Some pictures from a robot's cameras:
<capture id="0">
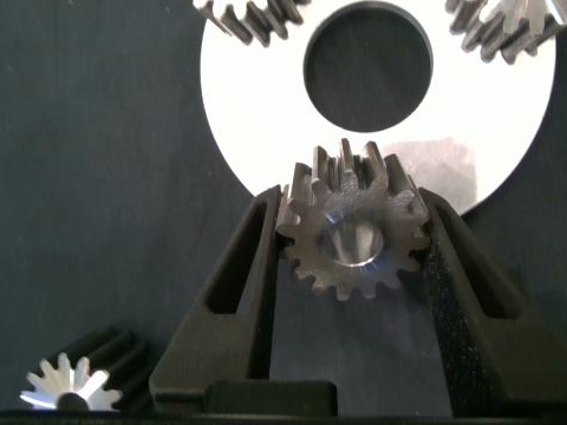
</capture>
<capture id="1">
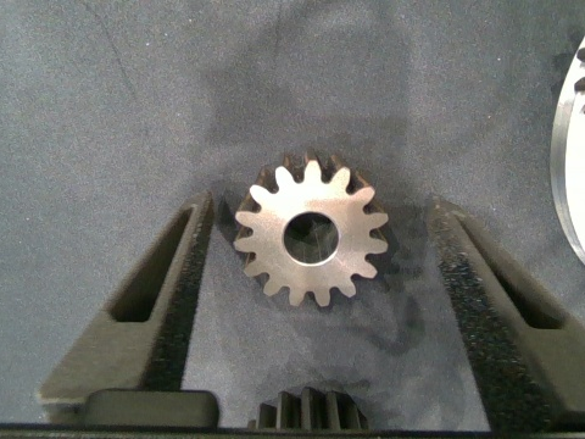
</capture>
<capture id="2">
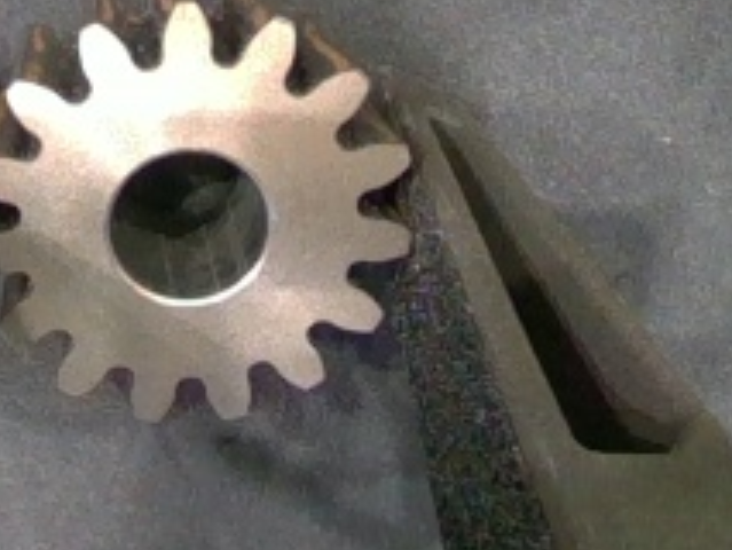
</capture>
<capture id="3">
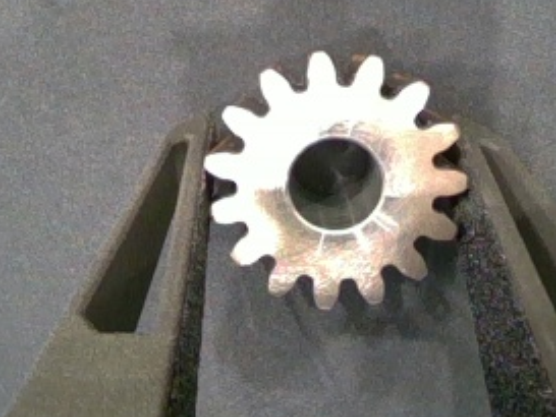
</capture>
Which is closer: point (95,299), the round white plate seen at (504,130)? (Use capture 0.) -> the round white plate seen at (504,130)
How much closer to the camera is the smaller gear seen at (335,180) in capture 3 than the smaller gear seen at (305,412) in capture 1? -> 2.5 centimeters
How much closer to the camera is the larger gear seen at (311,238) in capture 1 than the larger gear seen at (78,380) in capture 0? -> 4.0 centimeters
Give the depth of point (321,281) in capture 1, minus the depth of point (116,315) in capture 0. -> -7.8 centimeters
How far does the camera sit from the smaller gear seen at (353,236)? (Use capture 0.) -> 10.4 centimeters
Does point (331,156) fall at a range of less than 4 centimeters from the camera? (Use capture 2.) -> nope
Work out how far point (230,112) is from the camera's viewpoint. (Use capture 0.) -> 16.0 centimeters
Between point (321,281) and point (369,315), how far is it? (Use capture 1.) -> 3.9 centimeters
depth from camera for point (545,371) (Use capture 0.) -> 6.3 centimeters
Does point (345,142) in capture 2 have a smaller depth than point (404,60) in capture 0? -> yep
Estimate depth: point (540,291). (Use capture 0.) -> 14.9 centimeters
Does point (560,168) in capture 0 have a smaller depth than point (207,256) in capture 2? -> nope
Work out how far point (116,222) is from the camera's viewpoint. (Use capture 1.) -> 13.5 centimeters
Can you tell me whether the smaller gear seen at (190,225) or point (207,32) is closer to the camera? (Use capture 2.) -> point (207,32)
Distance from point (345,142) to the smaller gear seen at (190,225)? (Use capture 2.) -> 2.3 centimeters
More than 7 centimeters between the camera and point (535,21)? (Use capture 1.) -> yep
